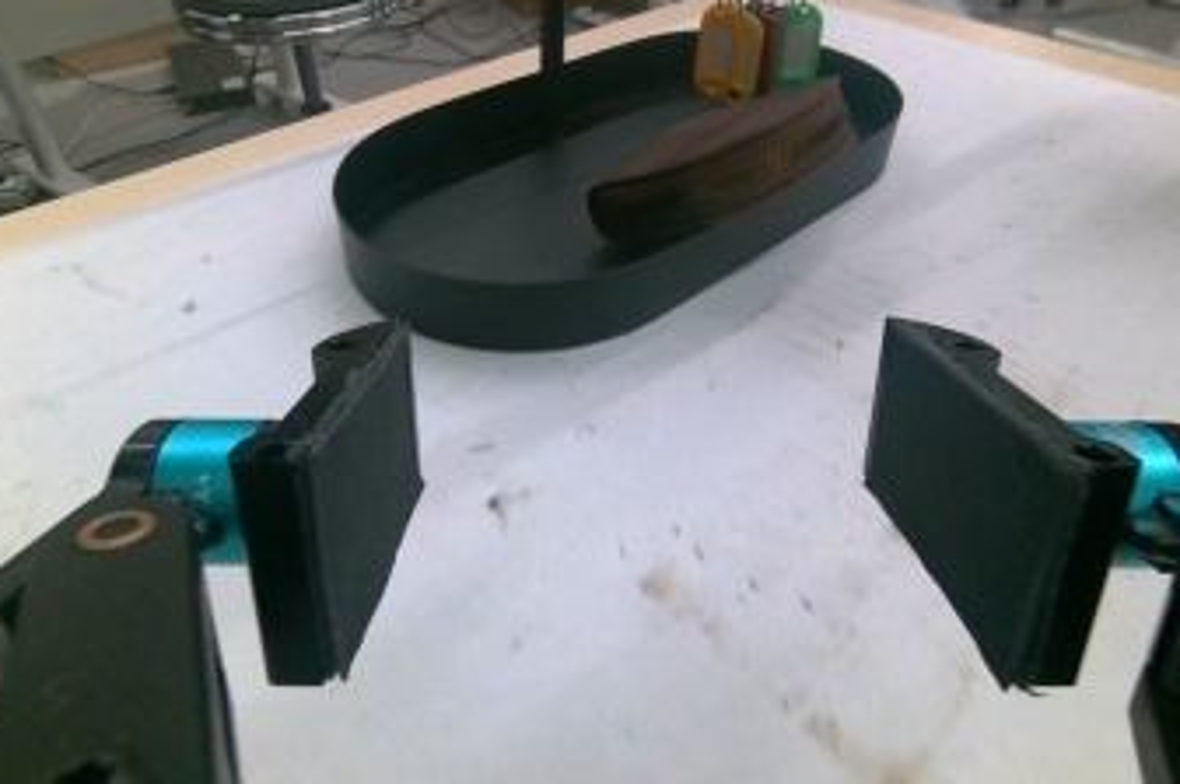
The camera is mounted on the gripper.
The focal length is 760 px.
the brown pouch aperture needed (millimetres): 39
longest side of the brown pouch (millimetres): 111
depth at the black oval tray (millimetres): 250
